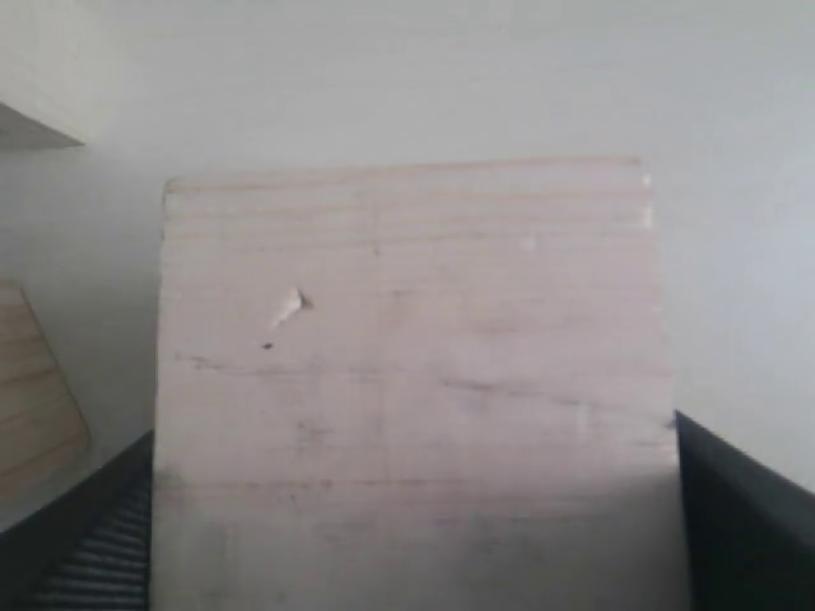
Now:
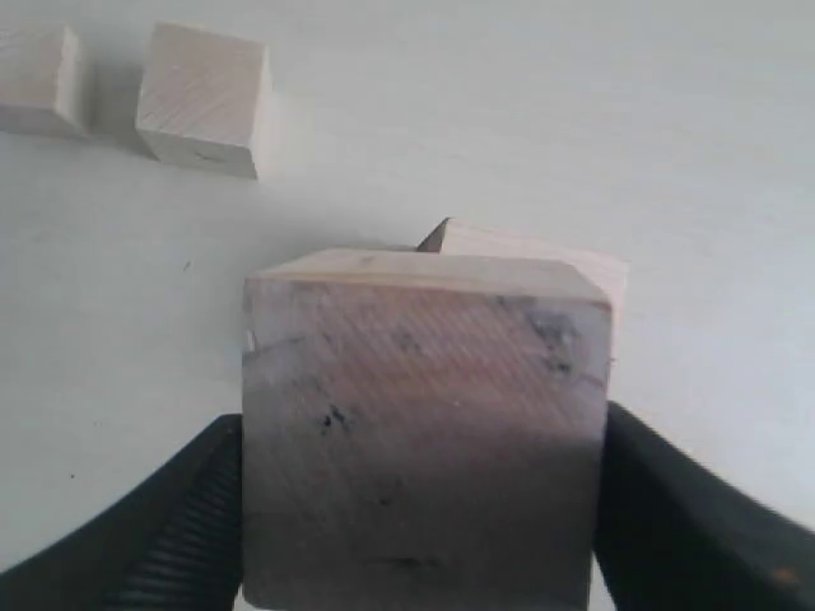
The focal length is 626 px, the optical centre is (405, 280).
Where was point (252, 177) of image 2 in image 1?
[72, 144]
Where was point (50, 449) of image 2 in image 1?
out of view
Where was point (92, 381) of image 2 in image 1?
out of view
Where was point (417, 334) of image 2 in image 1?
moved
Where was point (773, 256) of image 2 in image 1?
out of view
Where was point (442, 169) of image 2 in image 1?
[385, 58]
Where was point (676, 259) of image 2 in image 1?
[804, 116]
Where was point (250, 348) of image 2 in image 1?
moved
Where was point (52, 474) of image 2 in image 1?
out of view
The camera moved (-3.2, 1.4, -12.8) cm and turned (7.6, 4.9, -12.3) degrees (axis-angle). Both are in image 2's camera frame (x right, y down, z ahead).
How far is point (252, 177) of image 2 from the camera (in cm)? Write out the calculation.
In image 1: (72, 144)
Lens distortion: small
Corrected for the turn = (72, 144) rotated by (-7.6, -4.9, 12.3) degrees = (40, 150)
Shift in x = 40 - 252 = -212 px
Pixels from centre = 40 - 405 = -365 px
Depth = (focal length · move right - pixels from centre · move ahead) / shift = (626 · (-3.2) - (-365) · (-12.8)) / (-212) = (-2003.2 - 4672) / (-212) = -6675.2 / (-212) = 31.5 cm
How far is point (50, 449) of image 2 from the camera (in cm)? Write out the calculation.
In image 1: out of view, so can't triangulate
Depth by eye ≈ 29.6 cm
